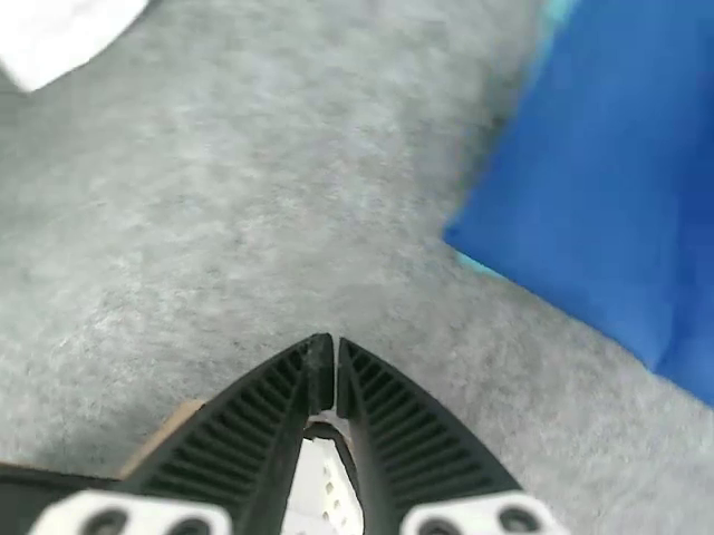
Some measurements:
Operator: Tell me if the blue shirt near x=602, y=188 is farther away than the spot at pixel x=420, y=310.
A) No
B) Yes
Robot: A
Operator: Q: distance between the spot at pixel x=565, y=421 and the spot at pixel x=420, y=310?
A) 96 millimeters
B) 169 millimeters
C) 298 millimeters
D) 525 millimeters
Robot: A
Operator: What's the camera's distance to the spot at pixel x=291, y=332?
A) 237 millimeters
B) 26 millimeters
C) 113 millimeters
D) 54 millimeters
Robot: A
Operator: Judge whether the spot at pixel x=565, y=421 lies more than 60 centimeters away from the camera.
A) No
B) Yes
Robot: A
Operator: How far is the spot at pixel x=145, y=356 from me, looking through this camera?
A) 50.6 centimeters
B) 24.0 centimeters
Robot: B
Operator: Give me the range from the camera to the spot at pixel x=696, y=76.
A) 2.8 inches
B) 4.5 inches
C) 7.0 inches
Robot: C
